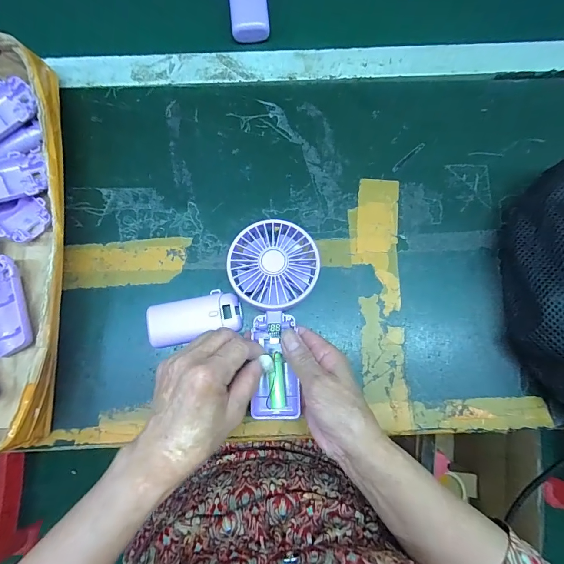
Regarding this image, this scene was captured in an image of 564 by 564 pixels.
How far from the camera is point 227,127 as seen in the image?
0.40m

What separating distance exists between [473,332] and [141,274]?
352 millimetres

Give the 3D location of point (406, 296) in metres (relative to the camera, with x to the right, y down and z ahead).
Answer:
(0.131, 0.016, 0.356)

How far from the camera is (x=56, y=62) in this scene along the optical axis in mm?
407

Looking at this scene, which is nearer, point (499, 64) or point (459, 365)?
point (459, 365)

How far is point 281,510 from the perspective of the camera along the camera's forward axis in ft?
1.01

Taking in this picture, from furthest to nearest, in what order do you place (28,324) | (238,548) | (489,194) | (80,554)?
(489,194) → (28,324) → (238,548) → (80,554)

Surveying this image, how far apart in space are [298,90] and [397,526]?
1.487 feet

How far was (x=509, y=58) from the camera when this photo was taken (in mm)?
406

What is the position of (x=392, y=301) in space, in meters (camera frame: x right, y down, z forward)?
(0.116, 0.021, 0.355)

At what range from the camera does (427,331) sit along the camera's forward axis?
13.73 inches

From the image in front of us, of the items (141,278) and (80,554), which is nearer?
(80,554)

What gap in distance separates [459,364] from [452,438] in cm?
87.1

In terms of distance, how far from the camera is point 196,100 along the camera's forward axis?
0.40 metres

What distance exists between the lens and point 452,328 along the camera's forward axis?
35.1cm

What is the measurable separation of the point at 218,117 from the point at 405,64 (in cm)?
23.3

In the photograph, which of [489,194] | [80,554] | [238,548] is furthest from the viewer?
[489,194]

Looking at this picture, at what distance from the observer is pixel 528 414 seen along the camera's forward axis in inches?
13.19

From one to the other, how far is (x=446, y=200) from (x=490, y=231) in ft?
0.19

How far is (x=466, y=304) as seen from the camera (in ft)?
1.17

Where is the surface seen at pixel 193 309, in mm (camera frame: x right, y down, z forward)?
(-88, 27, 337)

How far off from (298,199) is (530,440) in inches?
30.23

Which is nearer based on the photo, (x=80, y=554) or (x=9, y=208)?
(x=80, y=554)
